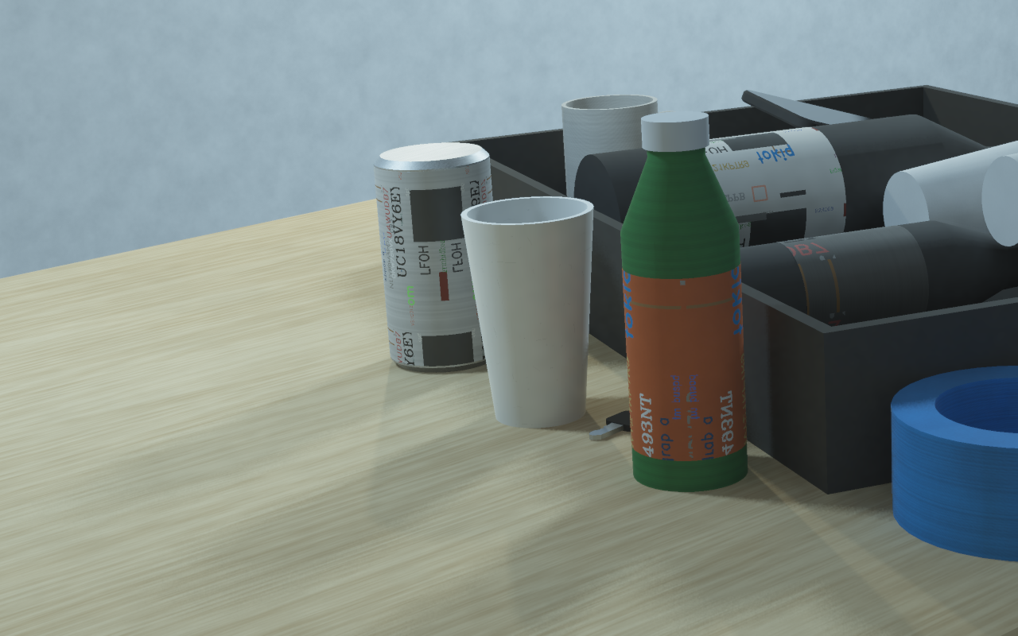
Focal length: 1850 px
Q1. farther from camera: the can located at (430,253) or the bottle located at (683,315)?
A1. the can

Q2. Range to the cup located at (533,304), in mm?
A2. 920 millimeters

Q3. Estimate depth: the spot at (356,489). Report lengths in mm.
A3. 874 millimeters

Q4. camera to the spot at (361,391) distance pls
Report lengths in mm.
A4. 1026 millimeters

